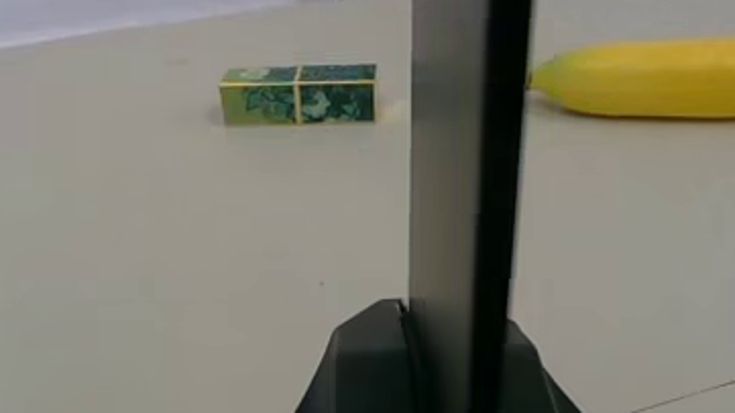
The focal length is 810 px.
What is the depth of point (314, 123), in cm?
37.7
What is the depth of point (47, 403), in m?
0.23
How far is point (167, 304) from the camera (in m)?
0.27
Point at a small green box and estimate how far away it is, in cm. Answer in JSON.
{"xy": [314, 92], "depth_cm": 36.9}
